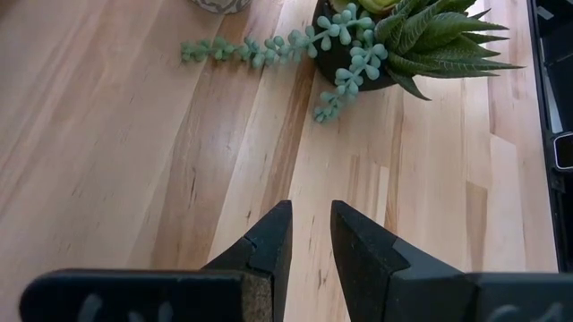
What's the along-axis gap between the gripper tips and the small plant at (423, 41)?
roughly 9.8 cm
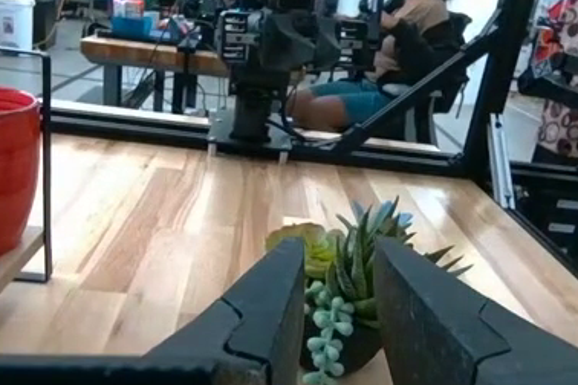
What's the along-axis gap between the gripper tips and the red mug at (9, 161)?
roughly 19.6 cm
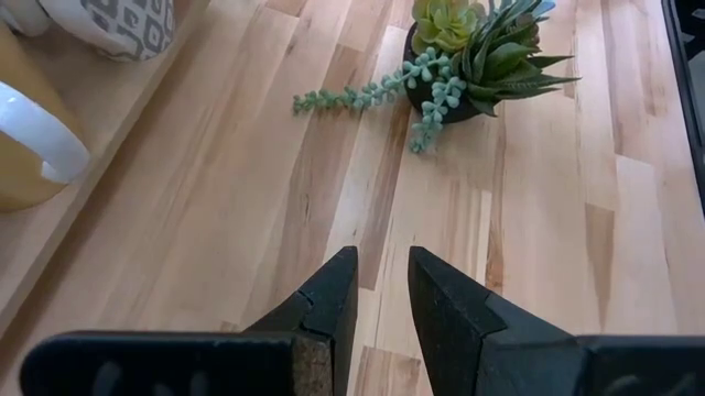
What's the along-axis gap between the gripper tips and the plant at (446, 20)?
roughly 22.5 cm
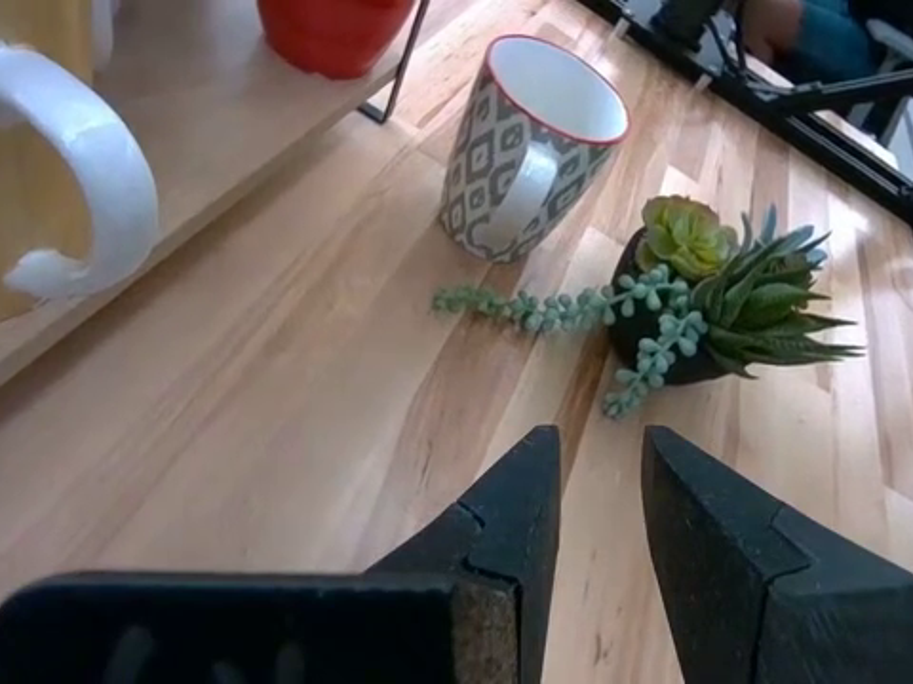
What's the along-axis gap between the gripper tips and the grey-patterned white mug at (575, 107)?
roughly 28.1 cm
